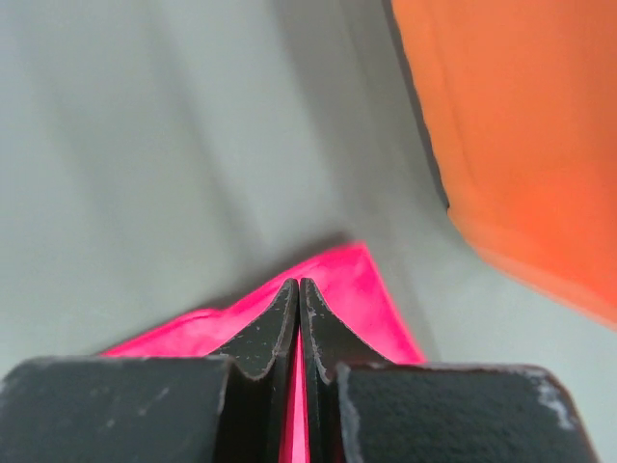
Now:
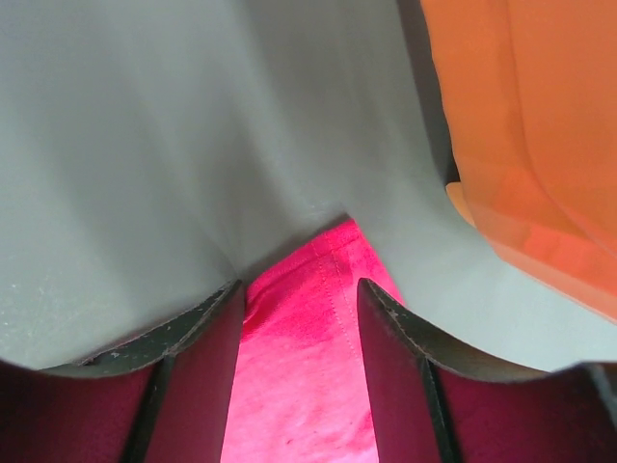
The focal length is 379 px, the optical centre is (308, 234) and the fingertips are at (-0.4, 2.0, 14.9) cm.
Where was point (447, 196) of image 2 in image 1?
[449, 219]
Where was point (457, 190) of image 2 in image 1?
[453, 213]
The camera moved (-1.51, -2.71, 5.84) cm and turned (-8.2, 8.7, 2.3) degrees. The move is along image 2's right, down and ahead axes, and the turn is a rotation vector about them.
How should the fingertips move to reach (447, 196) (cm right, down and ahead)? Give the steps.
In image 1: (449, 219)
Lens distortion: small
Corrected for the turn = (449, 219) rotated by (8.2, -8.7, -2.3) degrees = (386, 161)
Shift in x = 386 - 447 = -61 px
Pixels from centre = 386 - 308 = 78 px
Depth = (focal length × move right - pixels from centre × move ahead) / shift = (379 × (-1.51) - 78 × 5.84) / (-61) = (-572.29 - 455.52) / (-61) = -1027.81 / (-61) = 16.8 cm
Right of the camera = (x - centre x) × depth / focal length = (447 - 308) × 16.8 / 379 = 6.2 cm
Down from the camera = (y - centre y) × depth / focal length = (196 - 234) × 16.8 / 379 = -1.7 cm
From the fingertips = (right, down, depth) - fingertips = (6.2, -1.7, 16.8) - (-0.4, 2.0, 14.9) = (6.6, -3.7, 1.9) cm
Is that point where the fingertips would close? no
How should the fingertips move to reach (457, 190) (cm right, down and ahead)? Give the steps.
In image 1: (453, 213)
Lens distortion: small
Corrected for the turn = (453, 213) rotated by (8.2, -8.7, -2.3) degrees = (390, 155)
Shift in x = 390 - 457 = -67 px
Pixels from centre = 390 - 308 = 82 px
Depth = (focal length × move right - pixels from centre × move ahead) / shift = (379 × (-1.51) - 82 × 5.84) / (-67) = (-572.29 - 478.88) / (-67) = -1051.17 / (-67) = 15.7 cm
Right of the camera = (x - centre x) × depth / focal length = (457 - 308) × 15.7 / 379 = 6.2 cm
Down from the camera = (y - centre y) × depth / focal length = (190 - 234) × 15.7 / 379 = -1.8 cm
From the fingertips = (right, down, depth) - fingertips = (6.2, -1.8, 15.7) - (-0.4, 2.0, 14.9) = (6.6, -3.8, 0.8) cm
Is that point where the fingertips would close? no
